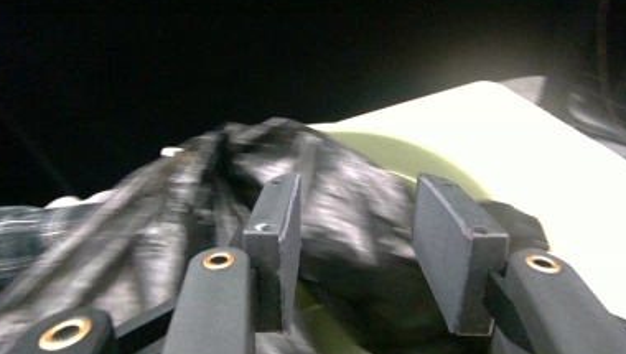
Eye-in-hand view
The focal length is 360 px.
- camera to the surface at (514,20) distance pls
(in cm)
- I'd say 131 centimeters.
- What's the length of the vector from the surface at (590,109) to the surface at (567,86), in cm?
- Roughly 14 centimeters.
- Compute the norm of the vector from the surface at (514,20) to the surface at (442,68). (in cm)
- It comes to 31 centimeters.
